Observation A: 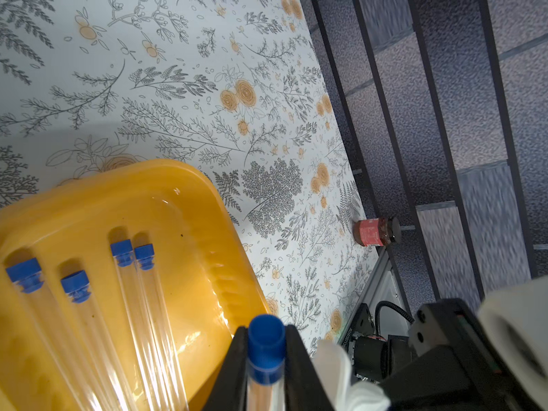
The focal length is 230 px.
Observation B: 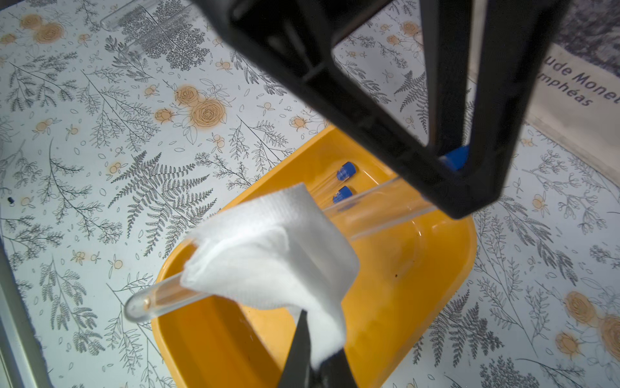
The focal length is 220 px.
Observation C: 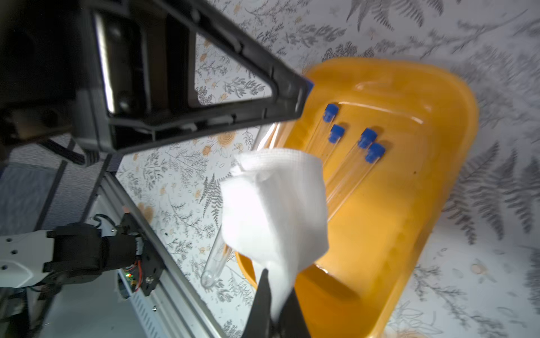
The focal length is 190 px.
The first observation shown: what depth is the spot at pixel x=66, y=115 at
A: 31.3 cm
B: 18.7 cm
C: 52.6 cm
B
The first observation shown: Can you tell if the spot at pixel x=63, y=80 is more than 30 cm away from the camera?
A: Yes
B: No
B
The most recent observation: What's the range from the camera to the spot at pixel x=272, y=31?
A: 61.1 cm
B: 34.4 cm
B
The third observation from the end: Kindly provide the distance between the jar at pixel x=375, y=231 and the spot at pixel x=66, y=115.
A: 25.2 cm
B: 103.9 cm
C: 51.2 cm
C
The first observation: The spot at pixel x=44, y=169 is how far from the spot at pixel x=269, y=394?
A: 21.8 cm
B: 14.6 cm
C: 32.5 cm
A
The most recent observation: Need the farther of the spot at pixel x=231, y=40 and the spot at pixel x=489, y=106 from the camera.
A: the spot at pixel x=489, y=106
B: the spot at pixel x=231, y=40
A
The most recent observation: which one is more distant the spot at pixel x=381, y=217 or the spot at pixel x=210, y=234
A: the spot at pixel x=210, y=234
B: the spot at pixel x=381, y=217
A
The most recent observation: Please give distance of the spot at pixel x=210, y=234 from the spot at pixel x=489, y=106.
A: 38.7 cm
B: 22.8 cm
A
